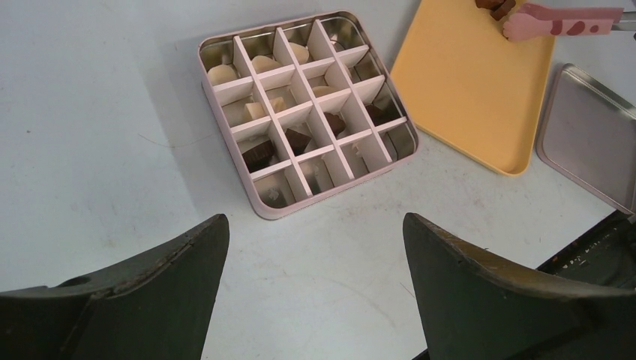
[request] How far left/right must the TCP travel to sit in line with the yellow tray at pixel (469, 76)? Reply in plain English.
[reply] 8.4 inches to the right or so.
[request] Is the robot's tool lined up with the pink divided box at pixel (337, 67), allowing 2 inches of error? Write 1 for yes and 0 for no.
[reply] 0
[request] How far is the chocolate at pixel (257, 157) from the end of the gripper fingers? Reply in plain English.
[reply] It's 7.4 inches.
